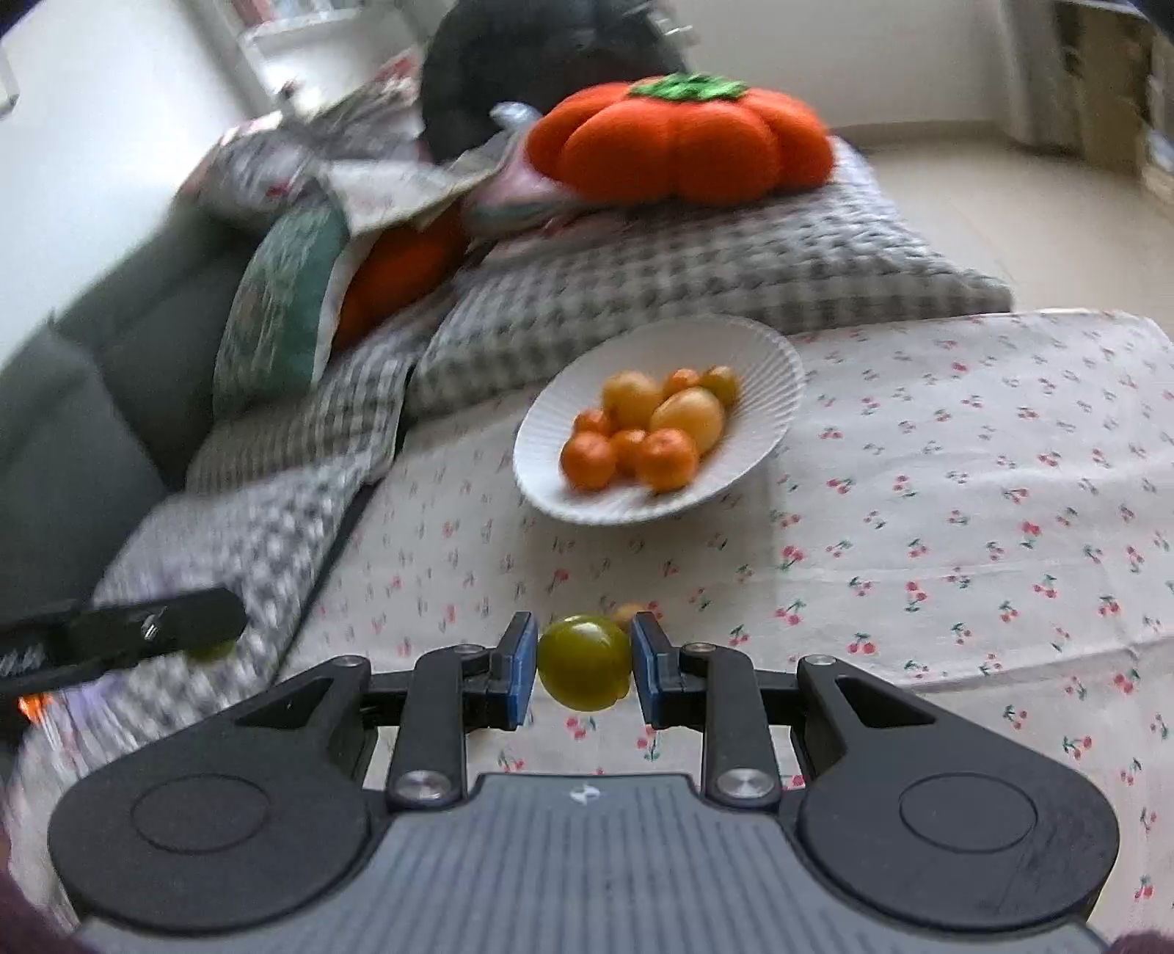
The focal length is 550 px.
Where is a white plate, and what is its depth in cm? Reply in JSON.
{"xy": [764, 359], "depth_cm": 36.8}
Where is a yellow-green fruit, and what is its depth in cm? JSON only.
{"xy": [585, 654], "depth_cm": 12.8}
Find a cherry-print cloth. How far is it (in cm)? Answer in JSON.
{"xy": [960, 518], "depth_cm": 26.6}
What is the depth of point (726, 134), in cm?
43.4
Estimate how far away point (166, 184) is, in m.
0.901
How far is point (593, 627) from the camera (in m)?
0.132
